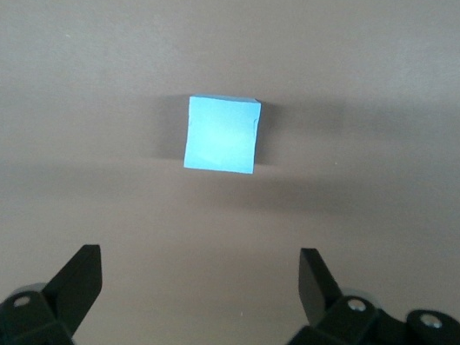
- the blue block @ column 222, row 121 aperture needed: 2.2 in
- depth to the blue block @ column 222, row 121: 11.1 in
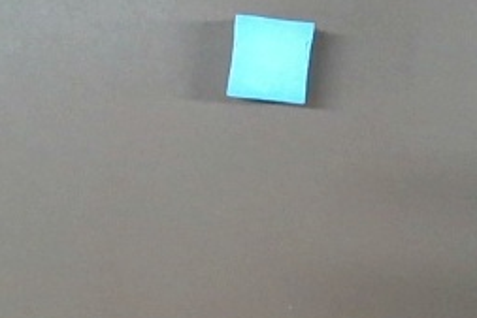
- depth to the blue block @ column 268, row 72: 21.8 in
